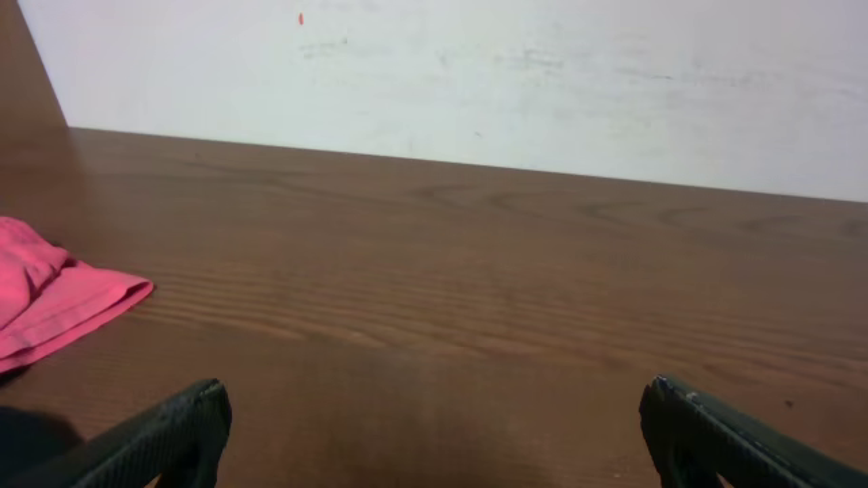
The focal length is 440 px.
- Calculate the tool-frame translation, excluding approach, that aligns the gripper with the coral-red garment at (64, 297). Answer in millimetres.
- 280 mm left and 108 mm down
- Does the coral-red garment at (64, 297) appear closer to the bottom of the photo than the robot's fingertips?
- no
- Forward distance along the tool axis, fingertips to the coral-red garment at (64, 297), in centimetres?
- 20.4 cm
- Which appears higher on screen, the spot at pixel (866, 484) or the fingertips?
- the fingertips
